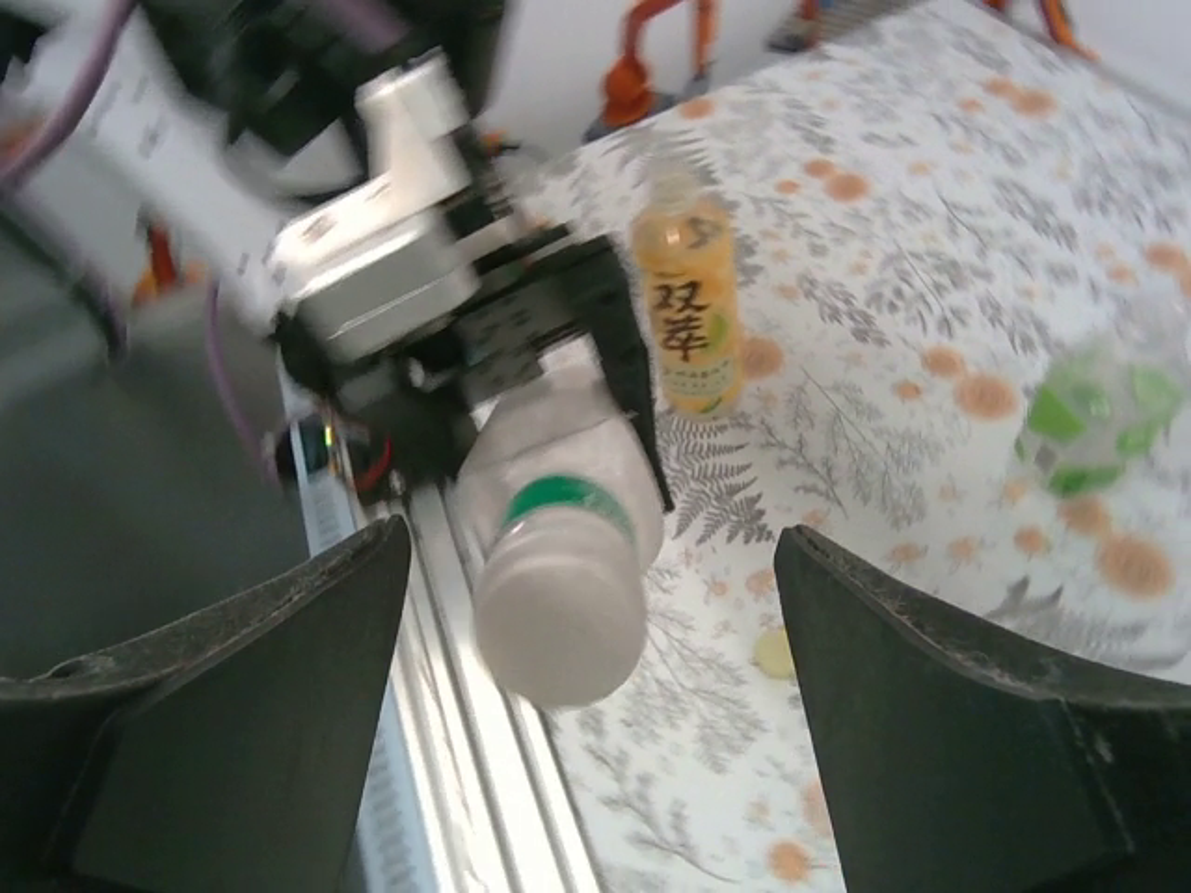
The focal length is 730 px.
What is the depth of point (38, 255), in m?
0.703
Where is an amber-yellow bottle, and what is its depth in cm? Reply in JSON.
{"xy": [683, 227], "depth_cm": 42.6}
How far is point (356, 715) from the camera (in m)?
0.118
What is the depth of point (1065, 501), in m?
0.477
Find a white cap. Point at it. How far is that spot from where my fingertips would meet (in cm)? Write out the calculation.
Where the fingertips would meet: at (590, 537), depth: about 14.9 cm
White cap: at (561, 594), depth: about 15.9 cm
Forward = object depth - fingertip depth = 15.9 - 14.9 = 1.0 cm
Right of the fingertips: about -0.7 cm
Down from the fingertips: about 1.4 cm
Distance = sqrt(forward^2 + right^2 + down^2) = sqrt(1.0^2 + (-0.7)^2 + 1.4^2) = 1.9 cm
